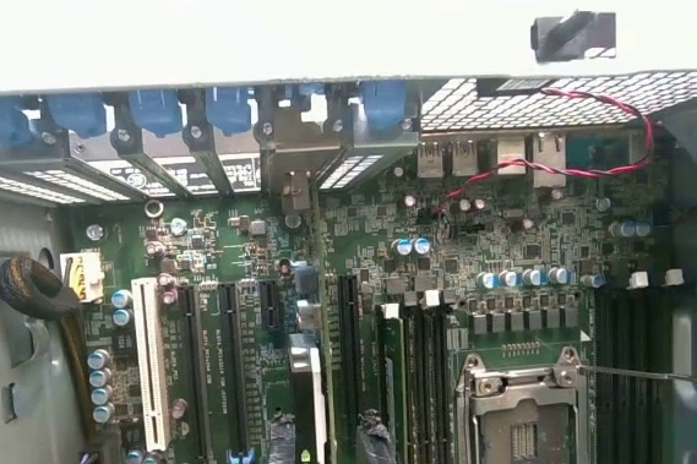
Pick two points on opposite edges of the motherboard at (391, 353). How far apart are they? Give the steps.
Actual size ≈ 30.5 cm
Opposite edges: (95, 404), (656, 309)
Apparent size = √((656 − 95)² + (404 − 309)²) = 569 px
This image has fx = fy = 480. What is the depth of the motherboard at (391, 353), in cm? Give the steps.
Distance = focal length × actual size ÷ apparent size = 480 × 30.5 ÷ 569 = 25.7 cm
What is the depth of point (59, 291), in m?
0.20
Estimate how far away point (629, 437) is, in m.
0.27
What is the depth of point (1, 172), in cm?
14.5
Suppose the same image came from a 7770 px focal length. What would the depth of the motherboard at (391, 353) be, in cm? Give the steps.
Distance = focal length × actual size ÷ apparent size = 7770 × 30.5 ÷ 569 = 416.5 cm
